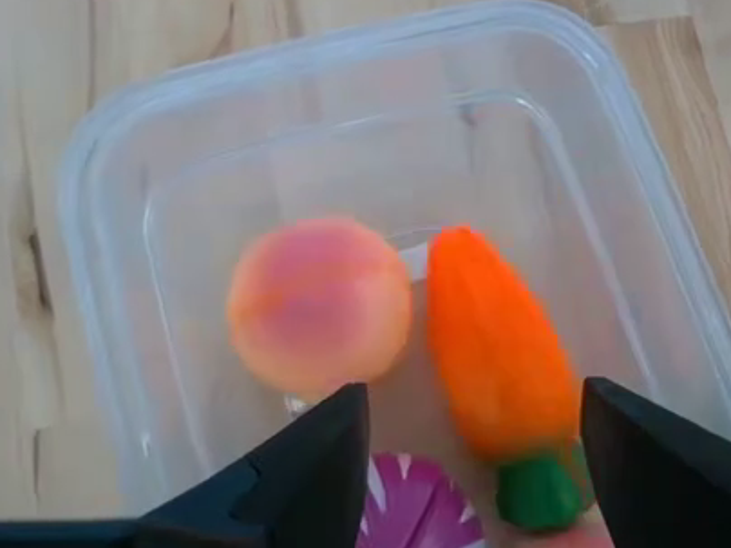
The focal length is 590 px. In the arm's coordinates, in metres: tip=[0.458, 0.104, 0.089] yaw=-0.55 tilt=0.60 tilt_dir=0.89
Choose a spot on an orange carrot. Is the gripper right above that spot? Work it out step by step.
Orange carrot: pixel (496, 360)
Where the gripper would land: (427, 426)
Gap right in the image ≈ 0.016 m
Gap up in the image ≈ 0.017 m
Image right, in the arm's axes = (cos(yaw), sin(yaw)) = (cos(-0.55), sin(-0.55)) = (0.853, -0.523)
Image up, in the arm's axes = (-sin(yaw), cos(yaw)) = (0.523, 0.853)
Move = gap right × image right + gap up × image up = 0.016 × (0.853, -0.523) + 0.017 × (0.523, 0.853) = (0.023, 0.006) m
Goal = tip + move = (0.458, 0.104) + (0.023, 0.006) = (0.481, 0.110) m
Length of the move = √(0.023² + 0.006²) = 0.024 m
Lined up (within 0.02 m)? 0.024 ≥ 0.02, so no
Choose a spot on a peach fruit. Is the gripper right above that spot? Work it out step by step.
Peach fruit: pixel (319, 308)
Where the gripper would land: (427, 426)
Gap right in the image ≈ -0.033 m
Gap up in the image ≈ 0.029 m
Image right, in the arm's axes = (cos(yaw), sin(yaw)) = (cos(-0.55), sin(-0.55)) = (0.853, -0.523)
Image up, in the arm's axes = (-sin(yaw), cos(yaw)) = (0.523, 0.853)
Move = gap right × image right + gap up × image up = -0.033 × (0.853, -0.523) + 0.029 × (0.523, 0.853) = (-0.013, 0.042) m
Goal = tip + move = (0.458, 0.104) + (-0.013, 0.042) = (0.445, 0.146) m
Length of the move = √((-0.013)² + 0.042²) = 0.044 m
Lined up (within 0.02 m)? 0.044 ≥ 0.02, so no
